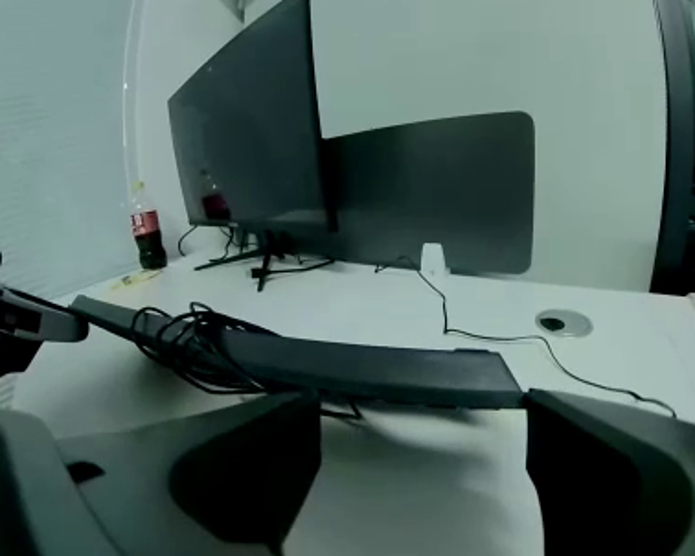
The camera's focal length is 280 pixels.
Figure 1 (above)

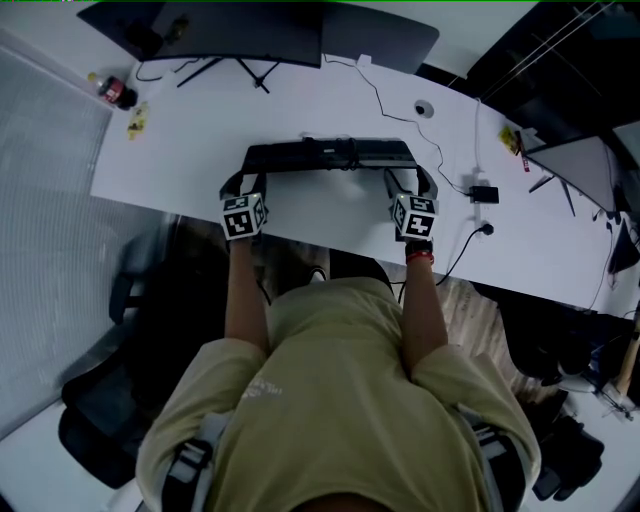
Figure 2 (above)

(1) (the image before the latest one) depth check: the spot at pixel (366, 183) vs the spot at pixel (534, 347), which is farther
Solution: spot at pixel (366, 183)
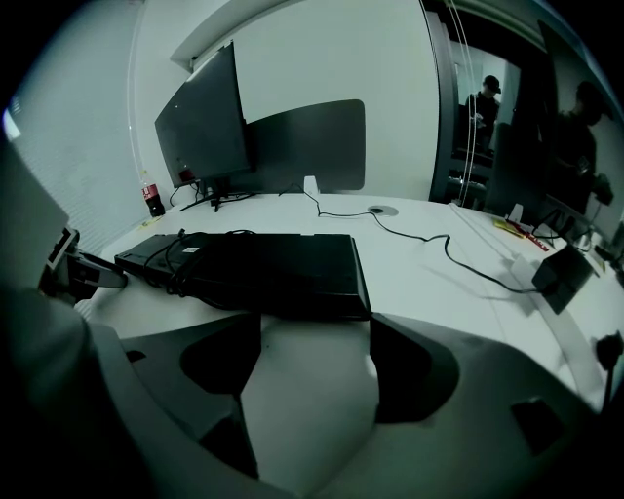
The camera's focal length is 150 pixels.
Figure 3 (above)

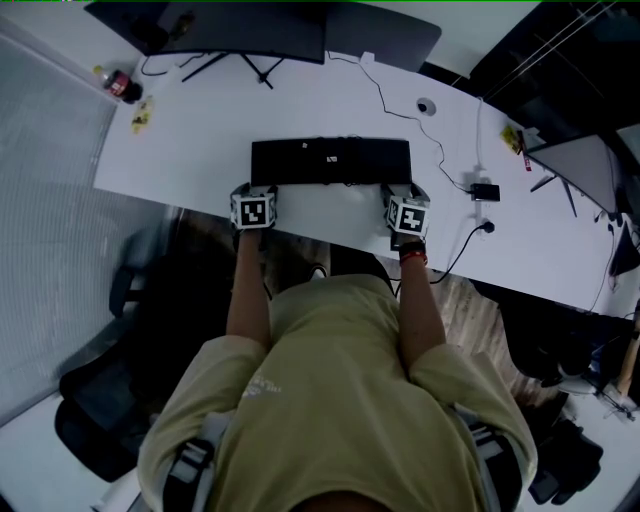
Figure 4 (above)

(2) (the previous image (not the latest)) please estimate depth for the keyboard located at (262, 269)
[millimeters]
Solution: 108
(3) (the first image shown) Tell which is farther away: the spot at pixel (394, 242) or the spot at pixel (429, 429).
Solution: spot at pixel (394, 242)
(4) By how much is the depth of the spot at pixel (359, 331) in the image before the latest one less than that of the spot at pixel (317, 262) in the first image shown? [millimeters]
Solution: 525
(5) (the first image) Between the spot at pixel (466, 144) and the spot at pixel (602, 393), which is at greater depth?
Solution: spot at pixel (466, 144)
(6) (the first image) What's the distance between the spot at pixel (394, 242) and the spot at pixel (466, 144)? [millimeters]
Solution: 210
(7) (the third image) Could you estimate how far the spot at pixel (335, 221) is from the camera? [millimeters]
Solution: 270
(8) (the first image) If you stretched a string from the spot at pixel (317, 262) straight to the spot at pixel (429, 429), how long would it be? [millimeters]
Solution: 485
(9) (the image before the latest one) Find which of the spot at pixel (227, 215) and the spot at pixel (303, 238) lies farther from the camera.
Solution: spot at pixel (227, 215)
